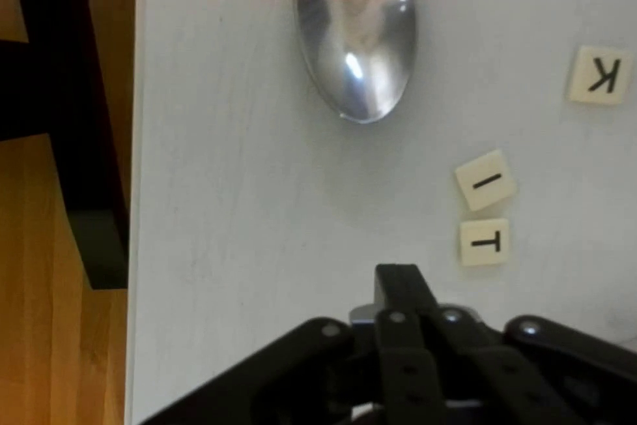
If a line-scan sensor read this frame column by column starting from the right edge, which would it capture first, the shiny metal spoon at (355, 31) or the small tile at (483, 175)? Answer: the small tile
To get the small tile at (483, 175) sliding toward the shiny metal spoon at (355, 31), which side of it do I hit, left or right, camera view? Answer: right
